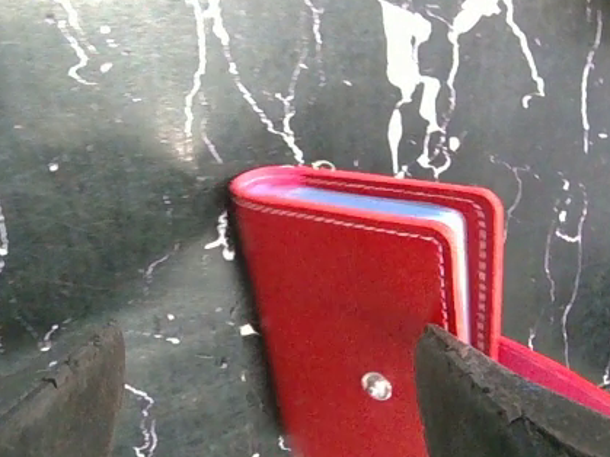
(1) With the point at [51, 377] as zero, what's the depth of the point at [61, 130]?
Solution: 6 cm.
(2) With the point at [60, 41] as zero, what's the depth of the point at [134, 441]?
Solution: 4 cm.
(3) The point at [578, 443] and the point at [396, 230]: which is further from the camera?
Solution: The point at [396, 230].
